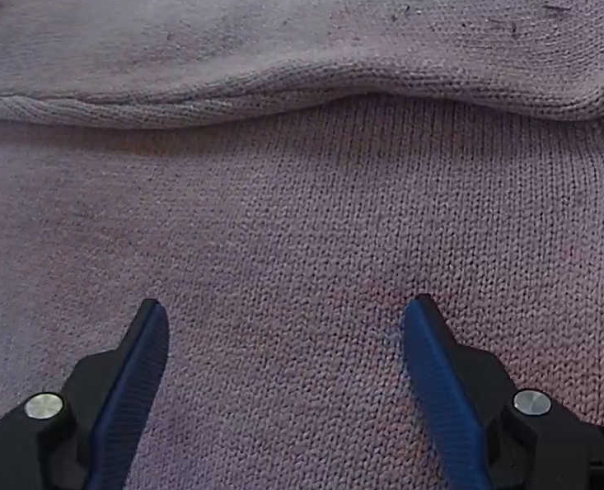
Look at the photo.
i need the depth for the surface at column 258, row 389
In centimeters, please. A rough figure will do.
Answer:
roughly 13 centimeters
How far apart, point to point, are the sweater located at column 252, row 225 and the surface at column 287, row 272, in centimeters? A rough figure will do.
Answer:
roughly 2 centimeters
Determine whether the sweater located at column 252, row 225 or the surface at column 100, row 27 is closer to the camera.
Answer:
the sweater located at column 252, row 225
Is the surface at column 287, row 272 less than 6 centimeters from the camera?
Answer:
no
